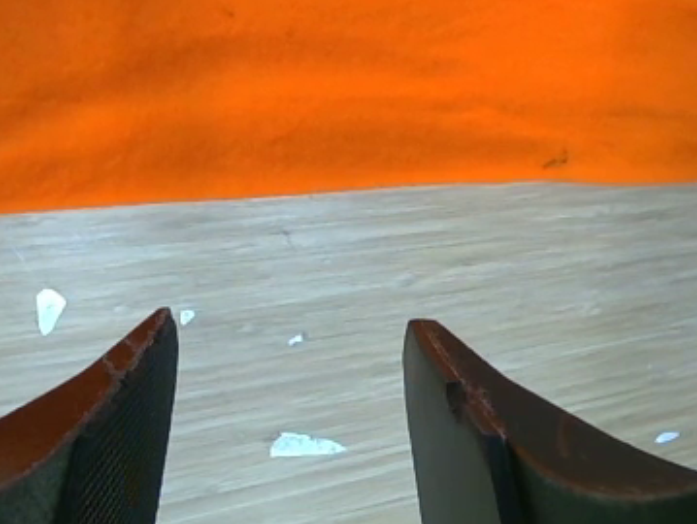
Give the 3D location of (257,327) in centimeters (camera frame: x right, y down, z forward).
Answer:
(-3.4, 2.4, 28.5)

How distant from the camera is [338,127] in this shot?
0.261 m

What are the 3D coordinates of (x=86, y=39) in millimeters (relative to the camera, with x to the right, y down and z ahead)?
(-76, -64, 215)

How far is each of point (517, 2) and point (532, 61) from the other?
0.023 m

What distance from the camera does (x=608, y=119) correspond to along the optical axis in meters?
0.308

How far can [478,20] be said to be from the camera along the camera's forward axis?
0.871ft

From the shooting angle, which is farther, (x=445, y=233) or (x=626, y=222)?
(x=626, y=222)

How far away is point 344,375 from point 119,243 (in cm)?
11.2

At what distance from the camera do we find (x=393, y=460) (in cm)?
34.8

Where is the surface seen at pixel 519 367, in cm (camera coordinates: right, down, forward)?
(7.8, 4.8, 35.7)

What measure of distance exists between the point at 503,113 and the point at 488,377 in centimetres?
19.3

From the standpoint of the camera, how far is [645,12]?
11.53 inches

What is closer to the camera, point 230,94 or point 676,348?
point 230,94

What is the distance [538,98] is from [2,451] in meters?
0.249

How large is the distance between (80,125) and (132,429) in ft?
0.471

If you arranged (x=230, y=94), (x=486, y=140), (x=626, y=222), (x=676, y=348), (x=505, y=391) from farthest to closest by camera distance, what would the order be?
(x=676, y=348)
(x=626, y=222)
(x=486, y=140)
(x=230, y=94)
(x=505, y=391)

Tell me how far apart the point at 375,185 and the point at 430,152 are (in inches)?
0.94

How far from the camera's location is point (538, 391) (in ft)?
1.214

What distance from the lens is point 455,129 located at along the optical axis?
0.280 metres

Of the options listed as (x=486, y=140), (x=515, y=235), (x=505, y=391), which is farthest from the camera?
(x=515, y=235)

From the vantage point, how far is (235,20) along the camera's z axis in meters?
0.232

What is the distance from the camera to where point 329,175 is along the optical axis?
268 millimetres

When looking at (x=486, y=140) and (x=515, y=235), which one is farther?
(x=515, y=235)
